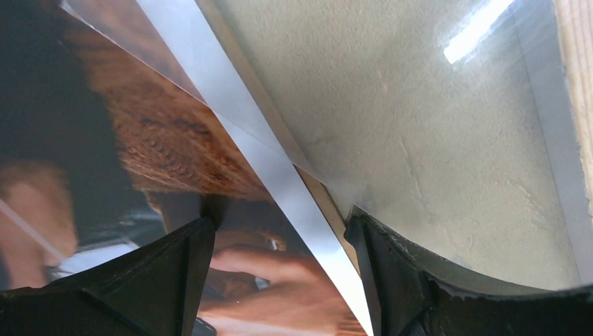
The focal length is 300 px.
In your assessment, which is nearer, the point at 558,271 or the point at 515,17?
the point at 515,17

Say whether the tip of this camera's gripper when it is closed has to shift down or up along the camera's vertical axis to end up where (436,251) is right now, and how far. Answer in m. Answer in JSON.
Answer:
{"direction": "down", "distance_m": 0.019}

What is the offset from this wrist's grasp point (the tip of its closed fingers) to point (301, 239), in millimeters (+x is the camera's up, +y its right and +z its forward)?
(-10, 8, 7)

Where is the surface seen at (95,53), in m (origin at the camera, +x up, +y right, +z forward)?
(0.040, -0.070, 0.101)

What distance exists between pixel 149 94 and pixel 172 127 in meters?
0.014

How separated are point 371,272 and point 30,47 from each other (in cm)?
15.0

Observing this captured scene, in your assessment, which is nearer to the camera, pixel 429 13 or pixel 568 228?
pixel 429 13

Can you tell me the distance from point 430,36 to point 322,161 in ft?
0.201

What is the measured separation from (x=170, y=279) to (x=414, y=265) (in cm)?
7.6

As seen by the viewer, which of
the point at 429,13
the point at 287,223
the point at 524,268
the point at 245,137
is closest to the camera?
the point at 429,13

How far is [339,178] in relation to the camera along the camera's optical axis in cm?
13.6

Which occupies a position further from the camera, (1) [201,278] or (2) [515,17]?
(1) [201,278]

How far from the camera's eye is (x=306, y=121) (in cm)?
11.9

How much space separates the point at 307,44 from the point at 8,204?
0.533 feet

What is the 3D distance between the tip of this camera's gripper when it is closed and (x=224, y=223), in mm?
31

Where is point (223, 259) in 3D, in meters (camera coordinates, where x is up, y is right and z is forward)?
(-0.049, -0.043, 0.167)

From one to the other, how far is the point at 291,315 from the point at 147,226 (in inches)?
4.32

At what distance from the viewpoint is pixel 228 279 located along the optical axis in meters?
0.178

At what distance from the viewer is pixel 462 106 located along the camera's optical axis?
11.4 cm

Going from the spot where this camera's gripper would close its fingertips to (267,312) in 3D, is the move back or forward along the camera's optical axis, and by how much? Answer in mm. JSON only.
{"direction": "forward", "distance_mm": 50}

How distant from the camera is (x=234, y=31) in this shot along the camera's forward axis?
0.329 ft

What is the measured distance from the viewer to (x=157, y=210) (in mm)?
145

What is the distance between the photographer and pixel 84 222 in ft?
0.498

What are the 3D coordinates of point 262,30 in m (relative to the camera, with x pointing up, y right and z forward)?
(0.047, -0.013, 0.100)

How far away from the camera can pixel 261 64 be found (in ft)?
0.350

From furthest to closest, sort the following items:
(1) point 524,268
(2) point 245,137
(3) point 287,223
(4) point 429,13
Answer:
(1) point 524,268, (3) point 287,223, (2) point 245,137, (4) point 429,13

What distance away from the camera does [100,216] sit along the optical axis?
14.9 centimetres
